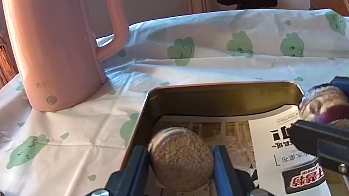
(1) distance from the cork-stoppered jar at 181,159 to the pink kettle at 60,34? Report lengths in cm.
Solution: About 25.3 centimetres.
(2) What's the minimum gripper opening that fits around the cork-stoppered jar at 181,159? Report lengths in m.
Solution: Just about 0.031 metres.
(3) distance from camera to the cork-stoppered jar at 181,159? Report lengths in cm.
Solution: About 10.7 centimetres from the camera.
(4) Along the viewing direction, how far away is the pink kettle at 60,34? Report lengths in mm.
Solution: About 267 millimetres.
